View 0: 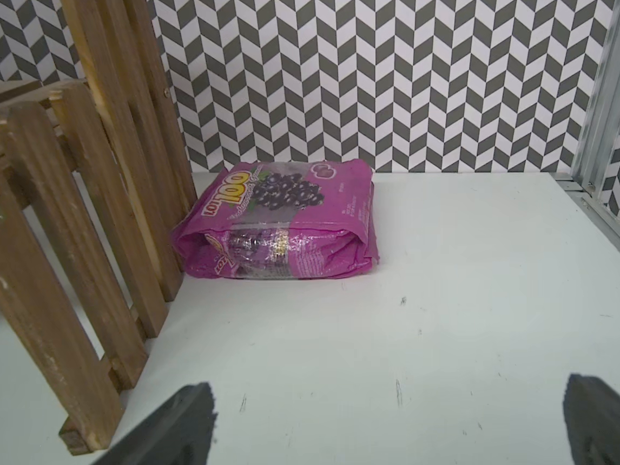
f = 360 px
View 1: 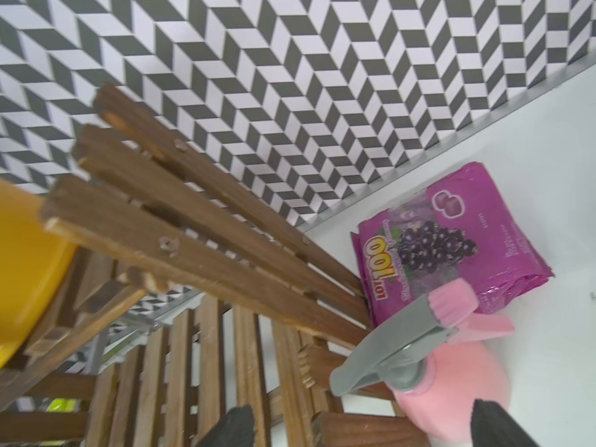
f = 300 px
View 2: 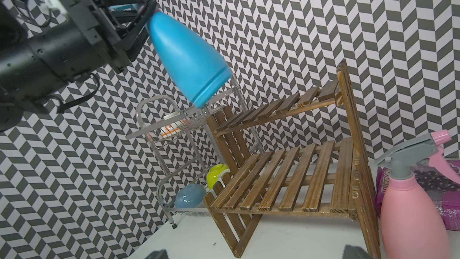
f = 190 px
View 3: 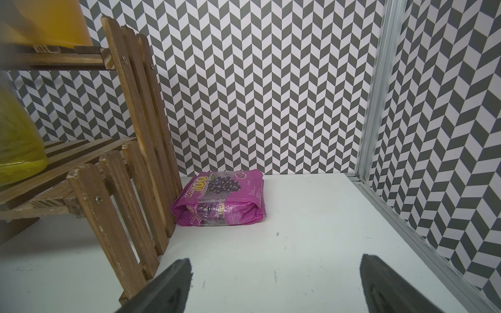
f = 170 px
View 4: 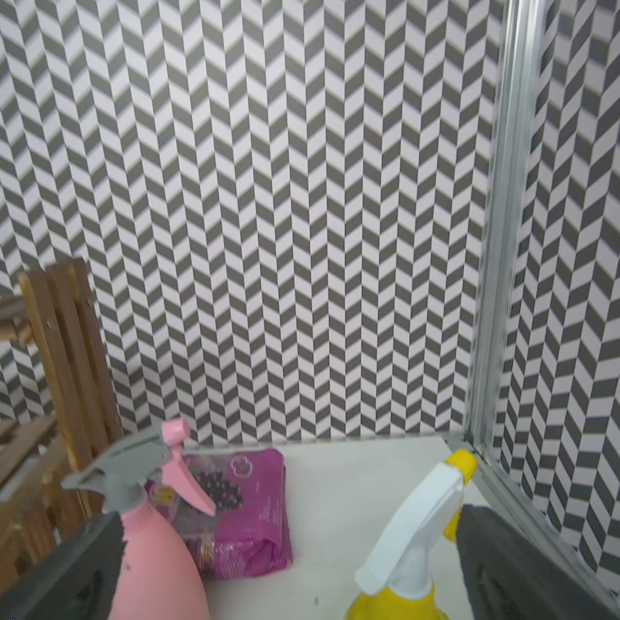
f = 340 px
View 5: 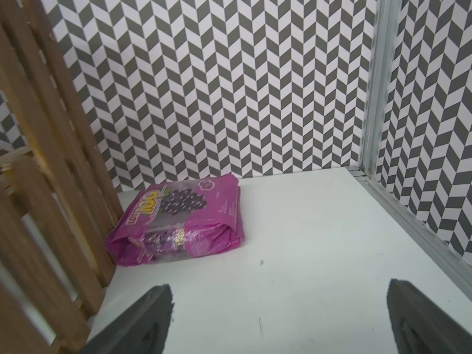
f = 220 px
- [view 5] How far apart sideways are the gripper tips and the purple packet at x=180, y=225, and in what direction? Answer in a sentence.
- The side-to-side move that centers the gripper on the purple packet at x=180, y=225 is 113 mm to the left.
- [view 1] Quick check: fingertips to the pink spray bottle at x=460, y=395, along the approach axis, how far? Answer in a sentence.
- The axial distance from the jaws to the pink spray bottle at x=460, y=395 is 71 mm.
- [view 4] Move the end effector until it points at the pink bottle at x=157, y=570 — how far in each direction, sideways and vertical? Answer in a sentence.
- Centering the claw on the pink bottle at x=157, y=570 means moving it 83 mm to the left and 169 mm down.
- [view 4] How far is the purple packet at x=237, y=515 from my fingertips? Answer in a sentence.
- The distance separating the purple packet at x=237, y=515 from the fingertips is 288 mm.
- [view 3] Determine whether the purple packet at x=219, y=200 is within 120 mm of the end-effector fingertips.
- No.
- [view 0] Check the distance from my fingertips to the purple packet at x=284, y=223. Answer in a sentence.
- Measured at the fingertips, my distance to the purple packet at x=284, y=223 is 219 mm.
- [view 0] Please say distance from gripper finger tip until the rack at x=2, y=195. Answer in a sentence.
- The gap between the jaw tips and the rack at x=2, y=195 is about 169 mm.
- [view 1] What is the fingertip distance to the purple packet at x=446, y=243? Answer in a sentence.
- The purple packet at x=446, y=243 lies roughly 228 mm from the fingertips.
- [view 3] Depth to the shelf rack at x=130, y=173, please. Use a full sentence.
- The distance from the camera to the shelf rack at x=130, y=173 comes out to 221 mm.
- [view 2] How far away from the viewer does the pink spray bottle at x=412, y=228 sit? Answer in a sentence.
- In camera coordinates, the pink spray bottle at x=412, y=228 has a depth of 269 mm.
